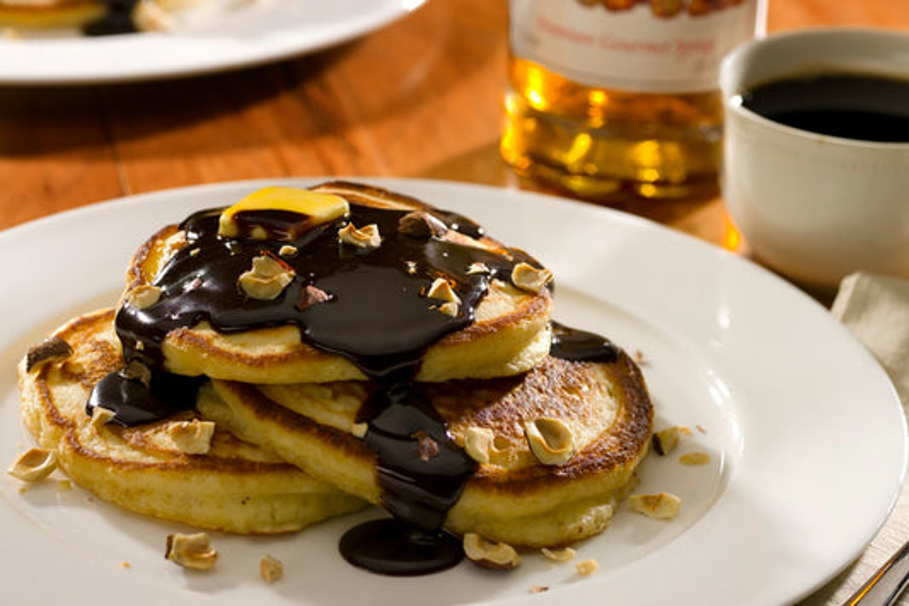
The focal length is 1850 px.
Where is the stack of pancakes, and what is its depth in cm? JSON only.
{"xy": [343, 378], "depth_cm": 45.6}
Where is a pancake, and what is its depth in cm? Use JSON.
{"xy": [464, 410], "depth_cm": 46.9}
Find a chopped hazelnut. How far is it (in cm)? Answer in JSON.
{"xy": [490, 553], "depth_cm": 44.7}
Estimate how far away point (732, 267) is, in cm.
57.7
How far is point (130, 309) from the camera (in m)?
0.470
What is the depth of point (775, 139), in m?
0.590
